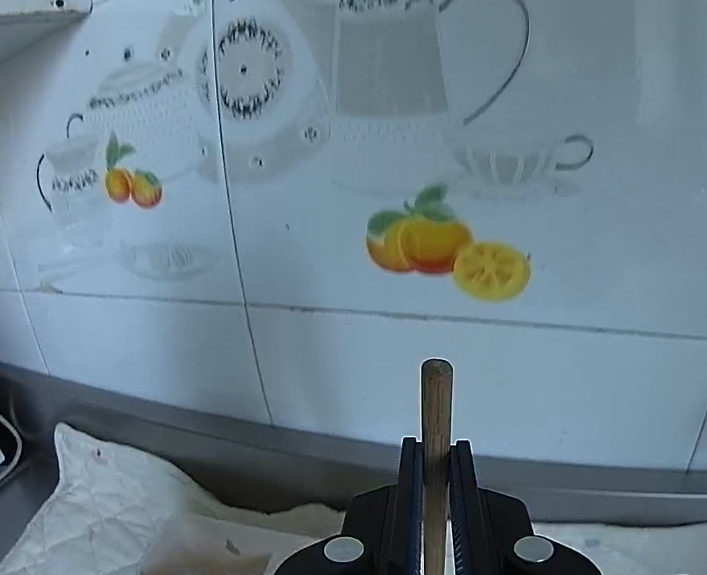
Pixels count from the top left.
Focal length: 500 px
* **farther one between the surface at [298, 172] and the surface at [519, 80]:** surface at [298, 172]
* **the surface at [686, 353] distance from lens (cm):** 25
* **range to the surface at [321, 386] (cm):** 36
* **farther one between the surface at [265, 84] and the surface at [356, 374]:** surface at [356, 374]
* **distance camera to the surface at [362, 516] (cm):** 9
